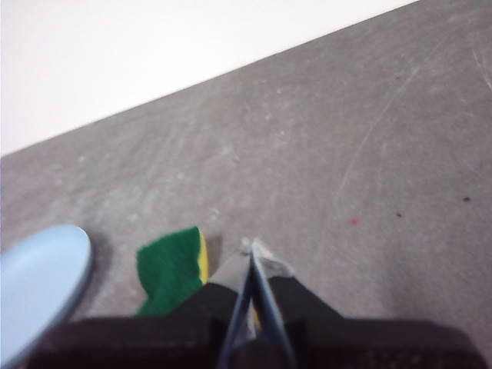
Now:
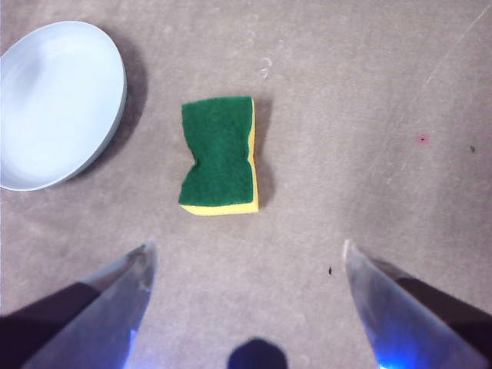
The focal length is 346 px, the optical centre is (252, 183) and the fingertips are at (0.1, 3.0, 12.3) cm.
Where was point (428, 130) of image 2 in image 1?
[356, 214]
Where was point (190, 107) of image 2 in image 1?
[144, 250]
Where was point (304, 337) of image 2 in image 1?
out of view
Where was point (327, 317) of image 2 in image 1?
out of view
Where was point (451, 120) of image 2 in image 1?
[372, 202]
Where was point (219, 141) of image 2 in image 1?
[170, 267]
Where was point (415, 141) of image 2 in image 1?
[349, 225]
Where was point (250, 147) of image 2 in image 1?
[203, 269]
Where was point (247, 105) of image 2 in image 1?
[195, 233]
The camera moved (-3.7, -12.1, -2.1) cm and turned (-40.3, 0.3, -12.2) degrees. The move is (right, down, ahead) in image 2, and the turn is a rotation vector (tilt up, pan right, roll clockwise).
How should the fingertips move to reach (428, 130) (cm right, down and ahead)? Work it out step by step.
In image 1: (356, 214)
Lens distortion: small
Corrected for the turn = (356, 214) rotated by (40.3, -0.3, 12.2) degrees = (393, -29)
Shift in y = -29 − 130 = -159 px
Pixels from centre = -29 − 183 = -212 px
Depth = (focal length × move down − pixels from centre × move ahead) ÷ shift = (346 × (-12.1) − (-212) × (-2.1)) ÷ (-159) = (-4186.6 − 445.2) ÷ (-159) = -4631.8 ÷ (-159) = 29.1 cm
Right of the camera = (x − centre x) × depth ÷ focal length = (428 − 252) × 29.1 ÷ 346 = 14.8 cm
Down from the camera = (y − centre y) × depth ÷ focal length = (130 − 183) × 29.1 ÷ 346 = -4.5 cm
Offset = (right, down, depth) − fingertips = (14.8, -4.5, 29.1) − (0.1, 3.0, 12.3) = (14.7, -7.5, 16.8) cm
Would the fingertips close on that exact spot? no
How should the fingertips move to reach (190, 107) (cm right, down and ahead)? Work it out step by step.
In image 1: (144, 250)
Lens distortion: small
Corrected for the turn = (144, 250) rotated by (40.3, -0.3, 12.2) degrees = (141, -41)
Shift in y = -41 − 107 = -148 px
Pixels from centre = -41 − 183 = -224 px
Depth = (focal length × move down − pixels from centre × move ahead) ÷ shift = (346 × (-12.1) − (-224) × (-2.1)) ÷ (-148) = (-4186.6 − 470.4) ÷ (-148) = -4657 ÷ (-148) = 31.5 cm
Right of the camera = (x − centre x) × depth ÷ focal length = (190 − 252) × 31.5 ÷ 346 = -5.6 cm
Down from the camera = (y − centre y) × depth ÷ focal length = (107 − 183) × 31.5 ÷ 346 = -6.9 cm
Offset = (right, down, depth) − fingertips = (-5.6, -6.9, 31.5) − (0.1, 3.0, 12.3) = (-5.7, -9.9, 19.2) cm
Would the fingertips close on that exact spot? no
